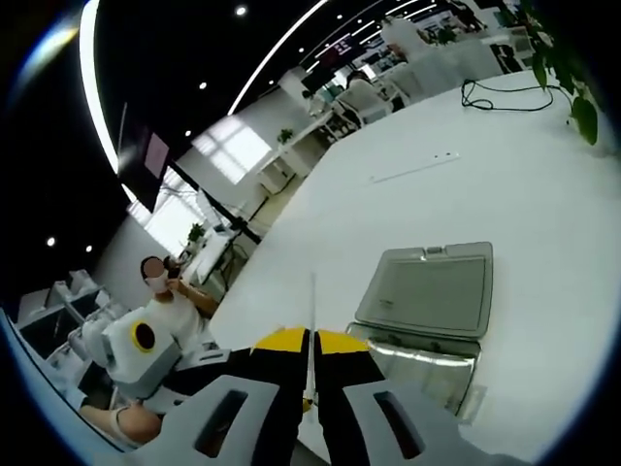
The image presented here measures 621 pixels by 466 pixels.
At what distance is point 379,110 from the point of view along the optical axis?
1672 mm

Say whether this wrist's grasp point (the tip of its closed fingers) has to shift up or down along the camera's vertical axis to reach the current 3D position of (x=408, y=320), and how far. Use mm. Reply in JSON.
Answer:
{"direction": "down", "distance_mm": 31}

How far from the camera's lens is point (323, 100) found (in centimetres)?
324.7

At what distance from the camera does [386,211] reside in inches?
15.86

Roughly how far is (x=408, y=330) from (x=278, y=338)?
6.12 inches

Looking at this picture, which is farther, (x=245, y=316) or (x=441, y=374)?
(x=245, y=316)

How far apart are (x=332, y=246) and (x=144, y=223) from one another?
194.32 inches

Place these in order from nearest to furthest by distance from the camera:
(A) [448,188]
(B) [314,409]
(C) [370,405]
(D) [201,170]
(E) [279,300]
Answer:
(C) [370,405] < (B) [314,409] < (A) [448,188] < (E) [279,300] < (D) [201,170]

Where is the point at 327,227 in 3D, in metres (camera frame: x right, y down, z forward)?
(0.042, -0.025, 0.531)

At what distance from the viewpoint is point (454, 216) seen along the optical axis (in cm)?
26.7

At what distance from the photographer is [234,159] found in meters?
4.677

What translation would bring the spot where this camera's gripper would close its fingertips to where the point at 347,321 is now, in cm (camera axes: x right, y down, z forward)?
(5.2, 6.7, 16.6)

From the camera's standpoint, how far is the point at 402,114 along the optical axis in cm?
73.5

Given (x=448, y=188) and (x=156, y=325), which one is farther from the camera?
(x=448, y=188)

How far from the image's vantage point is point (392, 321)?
0.680 feet

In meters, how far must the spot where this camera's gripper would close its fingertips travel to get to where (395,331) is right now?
0.119

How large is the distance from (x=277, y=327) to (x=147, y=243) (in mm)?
4823

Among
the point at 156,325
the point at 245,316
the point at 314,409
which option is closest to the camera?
the point at 156,325

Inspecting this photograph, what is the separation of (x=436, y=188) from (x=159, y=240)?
16.406ft

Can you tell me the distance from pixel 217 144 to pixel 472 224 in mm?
5493

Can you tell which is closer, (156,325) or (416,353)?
(156,325)

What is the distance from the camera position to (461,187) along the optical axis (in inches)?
11.29

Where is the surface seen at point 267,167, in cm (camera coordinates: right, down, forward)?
(-103.9, -164.8, 457.0)

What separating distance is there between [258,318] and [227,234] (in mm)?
501

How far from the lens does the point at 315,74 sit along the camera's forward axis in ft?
8.640

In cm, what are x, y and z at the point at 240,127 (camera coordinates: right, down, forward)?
(-191.6, -295.3, 472.7)

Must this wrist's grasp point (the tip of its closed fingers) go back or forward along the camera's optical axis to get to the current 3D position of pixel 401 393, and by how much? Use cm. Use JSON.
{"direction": "back", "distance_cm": 7.7}
